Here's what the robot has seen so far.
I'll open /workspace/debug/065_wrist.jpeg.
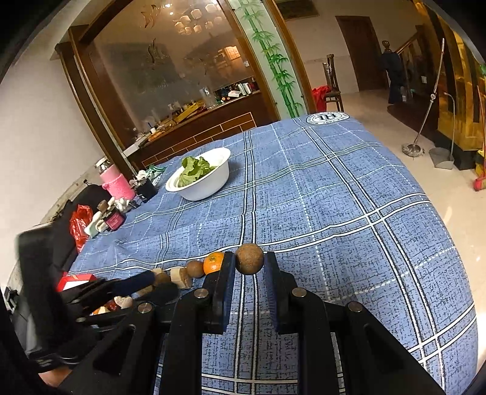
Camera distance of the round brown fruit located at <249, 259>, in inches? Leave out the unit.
4.7
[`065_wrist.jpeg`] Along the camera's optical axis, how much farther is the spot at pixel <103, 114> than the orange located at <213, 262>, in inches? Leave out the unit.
34.3
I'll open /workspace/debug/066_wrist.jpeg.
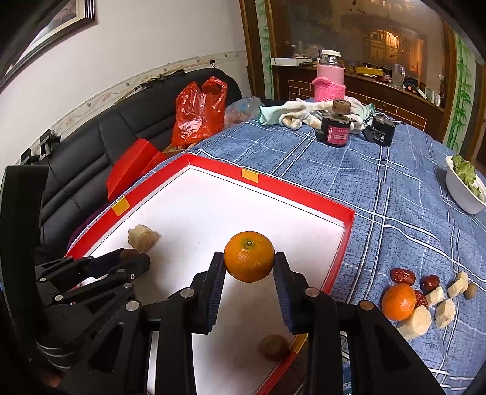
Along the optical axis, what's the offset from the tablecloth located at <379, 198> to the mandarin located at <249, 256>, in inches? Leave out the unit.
-4.0
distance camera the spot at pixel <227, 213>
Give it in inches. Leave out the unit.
8.6
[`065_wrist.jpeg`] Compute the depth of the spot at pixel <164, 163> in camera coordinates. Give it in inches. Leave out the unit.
26.3
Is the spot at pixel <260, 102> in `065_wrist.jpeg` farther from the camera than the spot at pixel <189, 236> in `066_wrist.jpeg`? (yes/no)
Yes
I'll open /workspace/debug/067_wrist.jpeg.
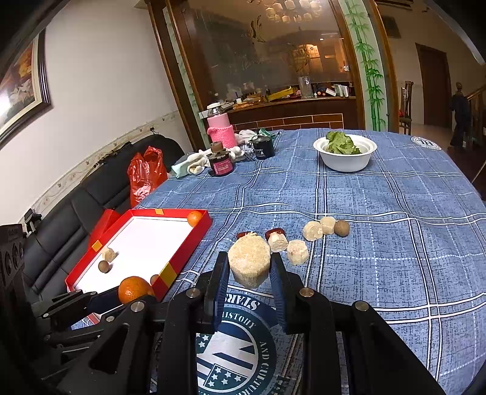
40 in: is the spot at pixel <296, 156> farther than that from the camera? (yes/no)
No
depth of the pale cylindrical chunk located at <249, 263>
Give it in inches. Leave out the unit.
4.1
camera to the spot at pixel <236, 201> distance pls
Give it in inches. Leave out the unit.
14.2
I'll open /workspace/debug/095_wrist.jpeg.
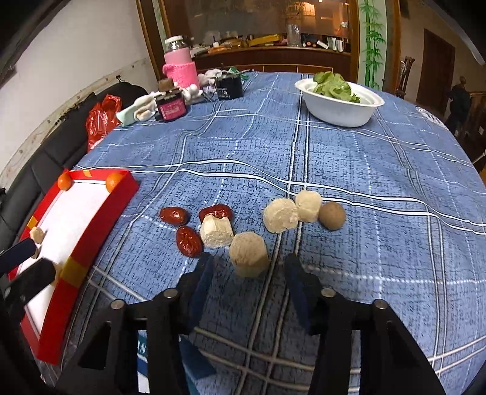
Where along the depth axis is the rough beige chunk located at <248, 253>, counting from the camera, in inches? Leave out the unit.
4.7
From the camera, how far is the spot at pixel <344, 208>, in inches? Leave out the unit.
6.0
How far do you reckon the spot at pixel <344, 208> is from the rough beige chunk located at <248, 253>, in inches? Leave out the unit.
3.8
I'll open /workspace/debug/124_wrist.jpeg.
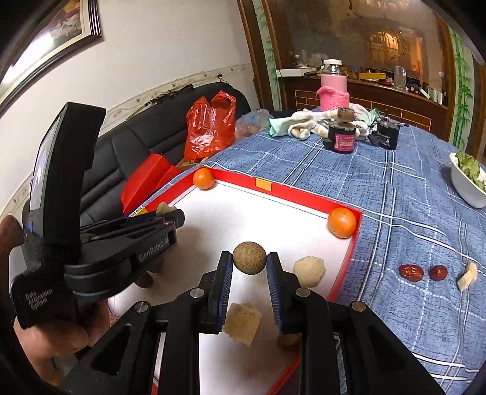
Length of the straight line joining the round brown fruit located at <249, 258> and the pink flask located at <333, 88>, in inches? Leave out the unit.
17.5
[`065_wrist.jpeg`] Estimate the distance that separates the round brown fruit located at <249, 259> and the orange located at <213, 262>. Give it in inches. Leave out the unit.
3.6
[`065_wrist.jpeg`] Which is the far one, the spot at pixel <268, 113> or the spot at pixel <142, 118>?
spot at pixel <142, 118>
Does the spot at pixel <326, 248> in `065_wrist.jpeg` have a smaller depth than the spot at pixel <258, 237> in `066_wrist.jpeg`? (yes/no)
No
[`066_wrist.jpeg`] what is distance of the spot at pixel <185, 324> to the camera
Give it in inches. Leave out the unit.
2.2
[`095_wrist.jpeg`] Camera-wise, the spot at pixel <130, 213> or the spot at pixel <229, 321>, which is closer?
spot at pixel <229, 321>
